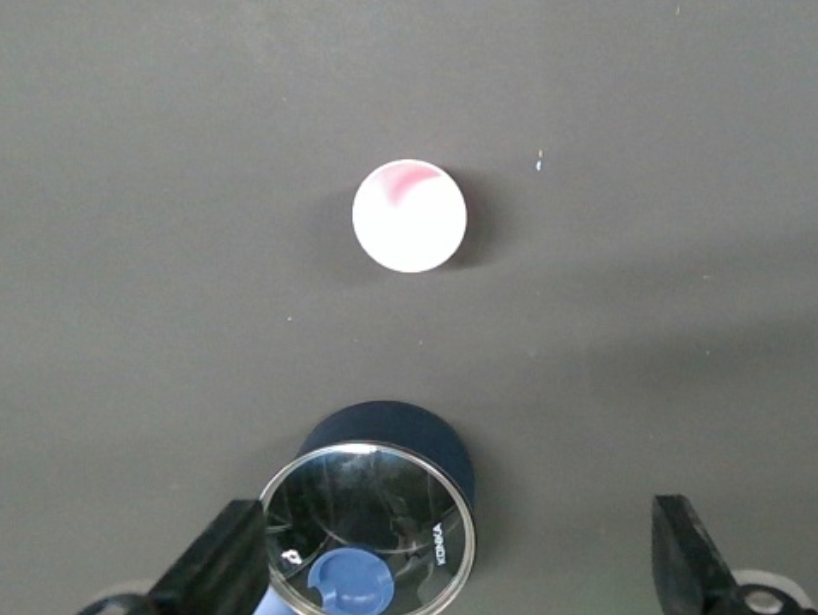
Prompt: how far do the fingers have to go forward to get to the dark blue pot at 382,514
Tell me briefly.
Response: 0.321 m ahead.

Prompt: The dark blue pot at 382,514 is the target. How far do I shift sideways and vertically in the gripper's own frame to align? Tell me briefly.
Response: Go 0.081 m to the left and 0.135 m down.

